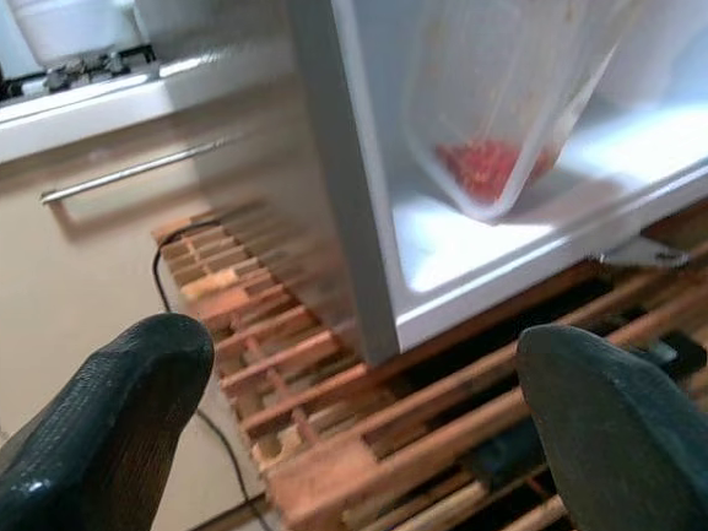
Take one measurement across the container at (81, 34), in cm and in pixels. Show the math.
Real span ≈ 14.8 cm
Opposite edges: (23, 34), (117, 34)
Span in pixels = 117 - 23 = 94 px
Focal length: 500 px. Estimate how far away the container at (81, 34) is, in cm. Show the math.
Depth = focal length × real span / span in pixels = 500 × 14.8 / 94 = 78.7 cm
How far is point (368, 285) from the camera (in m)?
0.277
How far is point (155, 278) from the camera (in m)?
0.670
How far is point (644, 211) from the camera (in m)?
0.354
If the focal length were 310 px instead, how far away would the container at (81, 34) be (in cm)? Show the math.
Depth = focal length × real span / span in pixels = 310 × 14.8 / 94 = 48.8 cm
